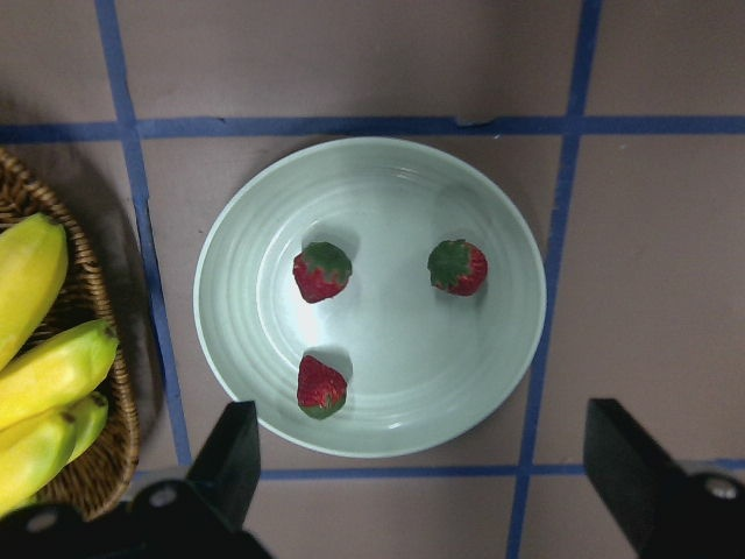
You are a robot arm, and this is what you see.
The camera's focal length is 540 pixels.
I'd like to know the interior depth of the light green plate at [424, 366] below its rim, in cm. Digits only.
2.1
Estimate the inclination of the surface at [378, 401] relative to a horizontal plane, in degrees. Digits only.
13
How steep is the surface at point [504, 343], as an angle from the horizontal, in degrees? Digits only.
25
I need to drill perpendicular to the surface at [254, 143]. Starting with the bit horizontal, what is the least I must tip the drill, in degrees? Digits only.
90
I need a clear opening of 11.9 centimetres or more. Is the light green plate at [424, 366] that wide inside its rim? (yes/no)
Yes
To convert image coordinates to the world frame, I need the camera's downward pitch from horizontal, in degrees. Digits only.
67
